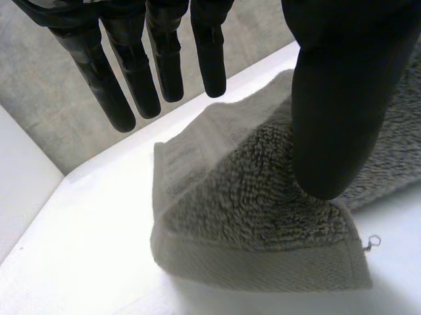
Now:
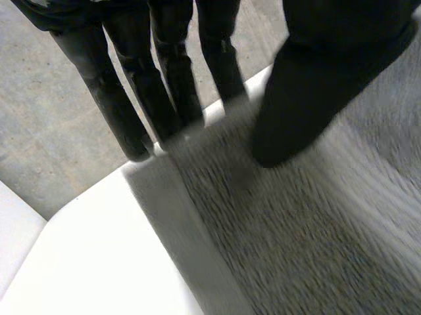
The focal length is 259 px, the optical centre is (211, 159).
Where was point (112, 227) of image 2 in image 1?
[113, 174]
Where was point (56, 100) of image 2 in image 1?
[79, 83]
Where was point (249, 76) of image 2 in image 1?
[231, 75]
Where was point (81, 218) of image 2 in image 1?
[92, 171]
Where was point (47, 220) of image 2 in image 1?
[64, 175]
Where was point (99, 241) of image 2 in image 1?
[103, 182]
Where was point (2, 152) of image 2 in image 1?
[35, 120]
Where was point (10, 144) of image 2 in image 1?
[42, 114]
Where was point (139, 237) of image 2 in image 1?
[130, 176]
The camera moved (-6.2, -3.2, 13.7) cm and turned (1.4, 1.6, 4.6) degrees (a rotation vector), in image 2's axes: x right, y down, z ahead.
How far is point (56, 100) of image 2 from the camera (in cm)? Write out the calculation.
Match in image 1: (79, 83)
Lens distortion: small
With the camera's turn undone = (79, 83) rotated by (-1.4, -1.6, -4.6) degrees = (65, 100)
Shift in x = 65 - 56 = 9 px, too small to triangulate
Depth by eye ≈ 45.8 cm
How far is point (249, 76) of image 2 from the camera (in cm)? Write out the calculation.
Match in image 1: (231, 75)
Lens distortion: small
With the camera's turn undone = (231, 75) rotated by (-1.4, -1.6, -4.6) degrees = (217, 81)
Shift in x = 217 - 249 = -32 px
Pixels from centre = 217 - 211 = 6 px
Depth = (focal length · move right - pixels from centre · move ahead) / shift = (259 · (-6.2) - 6 · 13.7) / (-32) = (-1605.8 - 82.2) / (-32) = -1688 / (-32) = 52.8 cm
